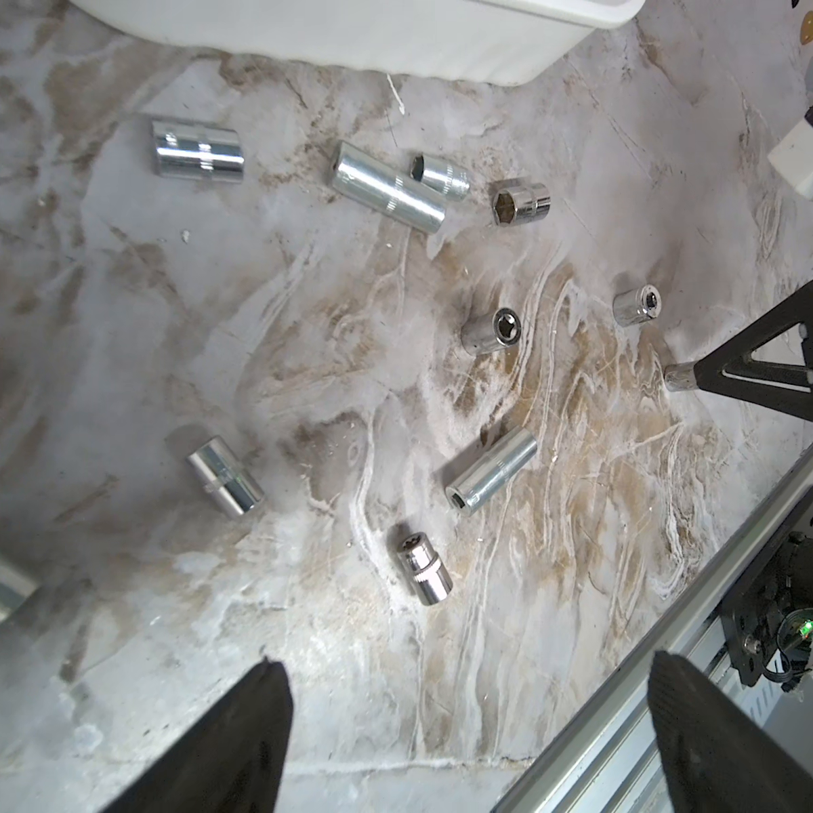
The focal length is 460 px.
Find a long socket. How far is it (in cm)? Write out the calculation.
Location: (471, 489)
Endpoints: (454, 505), (532, 435)
Apparent size = sqrt((532 - 454)^2 + (505 - 435)^2) = 105 px
Real size: about 4.9 cm
Distance from the camera = focal length * real size / apparent size = 460 * 4.9 / 105 = 21.5 cm
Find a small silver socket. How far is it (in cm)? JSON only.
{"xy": [417, 554], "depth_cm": 18.9}
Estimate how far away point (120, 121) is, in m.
0.147
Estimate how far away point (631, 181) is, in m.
0.297
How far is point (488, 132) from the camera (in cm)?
23.2
